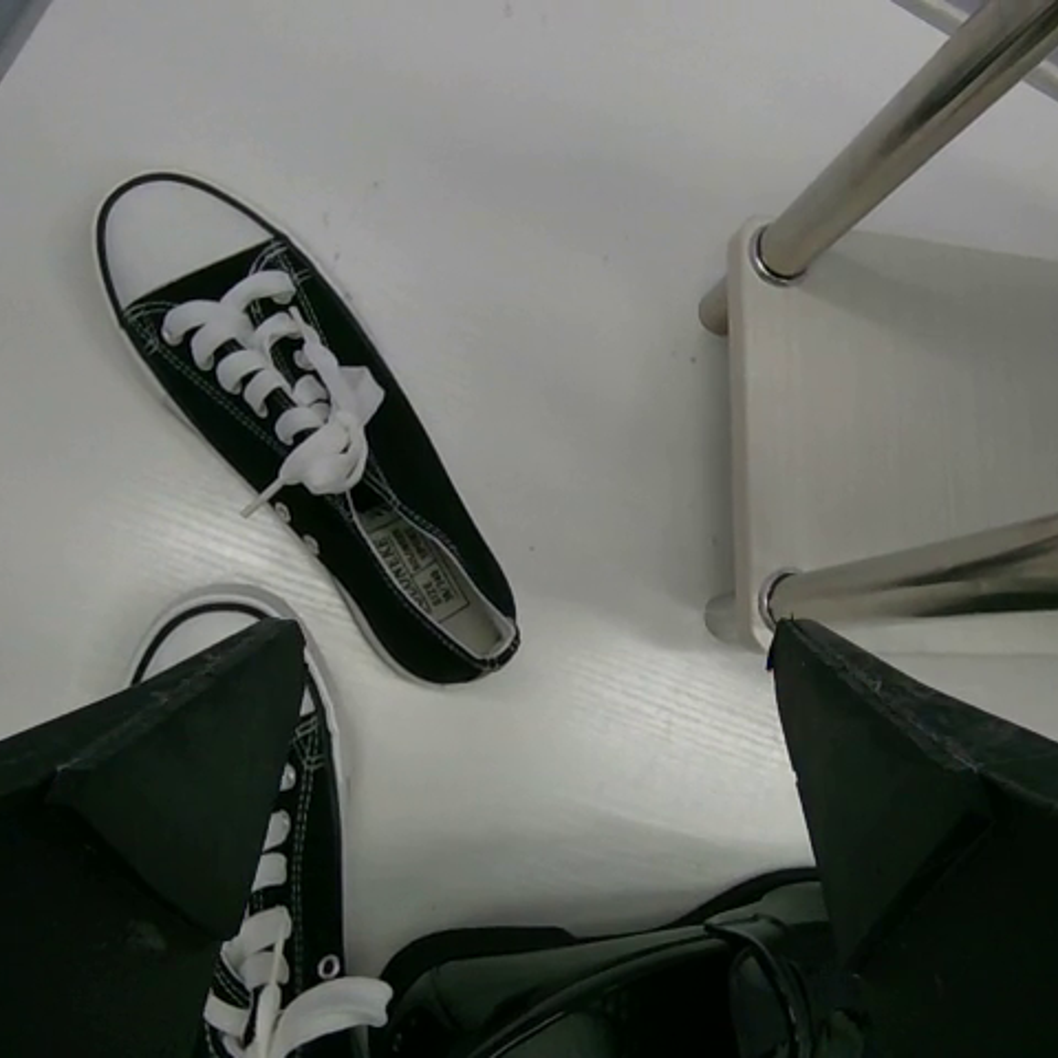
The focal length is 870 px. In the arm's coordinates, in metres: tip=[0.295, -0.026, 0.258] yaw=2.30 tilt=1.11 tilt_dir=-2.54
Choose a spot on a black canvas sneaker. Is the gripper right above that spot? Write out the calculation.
Black canvas sneaker: pixel (311, 430)
Going straight down, the gripper lands at: (415, 689)
Offset right in the image ≈ -0.047 m
Offset up in the image ≈ 0.088 m
Image right, in the arm's axes = (cos(yaw), sin(yaw)) = (cos(2.30), sin(2.30)) = (-0.666, 0.746)
Image up, in the arm's axes = (-sin(yaw), cos(yaw)) = (-0.746, -0.666)
Move = offset right × image right + offset up × image up = -0.047 × (-0.666, 0.746) + 0.088 × (-0.746, -0.666) = (-0.034, -0.094) m
Target = tip + move = (0.295, -0.026) + (-0.034, -0.094) = (0.261, -0.120) m
Length of the move = √((-0.034)² + (-0.094)²) = 0.100 m
Lined up (within 0.02 m)? 0.100 ≥ 0.02, so no
